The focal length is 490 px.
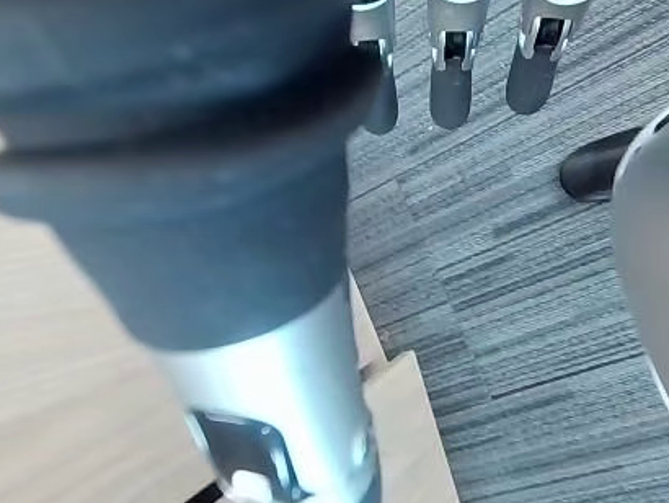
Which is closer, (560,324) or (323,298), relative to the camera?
(323,298)

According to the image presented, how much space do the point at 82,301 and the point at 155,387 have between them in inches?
3.06

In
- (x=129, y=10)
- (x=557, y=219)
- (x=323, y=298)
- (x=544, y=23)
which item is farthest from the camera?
(x=557, y=219)

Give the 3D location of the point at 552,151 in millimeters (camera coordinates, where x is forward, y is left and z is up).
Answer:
(548, -254, 118)

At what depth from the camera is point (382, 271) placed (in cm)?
67.6

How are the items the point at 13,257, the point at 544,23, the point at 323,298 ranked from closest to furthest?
the point at 323,298
the point at 544,23
the point at 13,257

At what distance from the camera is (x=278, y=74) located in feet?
0.158

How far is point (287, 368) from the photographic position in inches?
2.36

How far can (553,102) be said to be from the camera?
21.27 inches

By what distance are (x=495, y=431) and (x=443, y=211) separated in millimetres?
293

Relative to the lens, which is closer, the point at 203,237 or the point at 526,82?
the point at 203,237

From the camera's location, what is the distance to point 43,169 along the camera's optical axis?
0.047 meters

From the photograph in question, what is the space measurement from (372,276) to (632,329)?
0.328 m

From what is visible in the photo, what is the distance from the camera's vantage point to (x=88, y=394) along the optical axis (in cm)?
33.5

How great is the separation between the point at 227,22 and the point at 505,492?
28.05 inches

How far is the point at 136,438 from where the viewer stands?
1.136ft

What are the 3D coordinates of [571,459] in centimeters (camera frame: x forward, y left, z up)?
(58.4, -29.0, -25.5)

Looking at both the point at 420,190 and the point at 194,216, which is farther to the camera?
the point at 420,190

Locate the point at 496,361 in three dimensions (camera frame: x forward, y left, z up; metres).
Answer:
(0.614, -0.206, -0.140)

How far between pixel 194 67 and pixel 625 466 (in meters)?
0.677

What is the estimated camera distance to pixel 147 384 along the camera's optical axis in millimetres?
365

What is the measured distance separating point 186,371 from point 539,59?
0.155 meters

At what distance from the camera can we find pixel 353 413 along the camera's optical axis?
0.239ft
